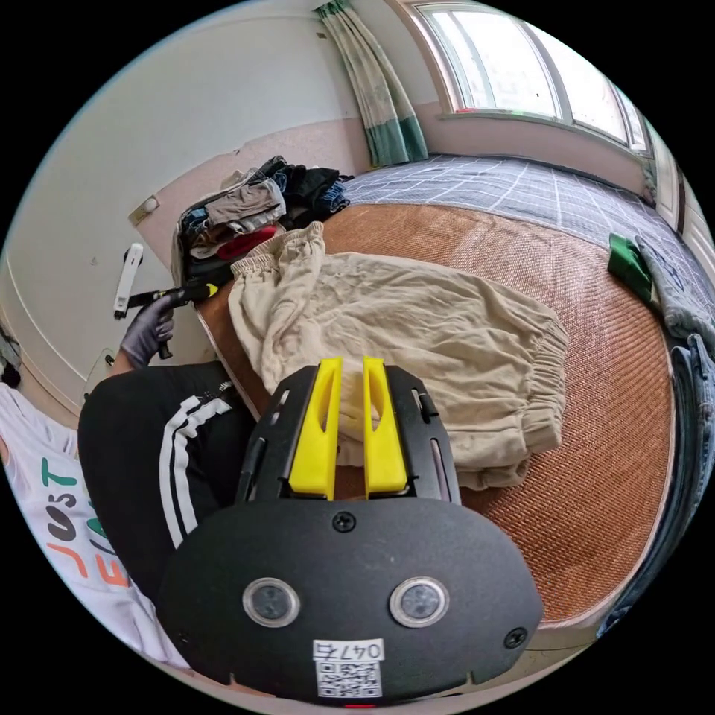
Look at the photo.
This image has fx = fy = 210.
pixel x=443, y=305 depth value = 9 inches
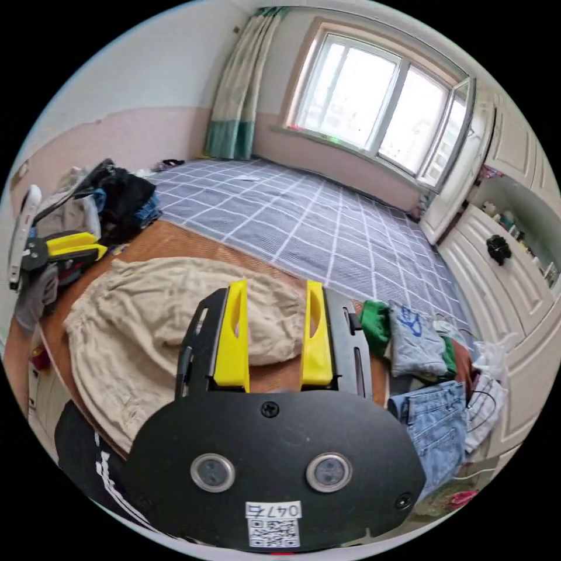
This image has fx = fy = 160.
pixel x=370, y=178 depth value = 47 inches
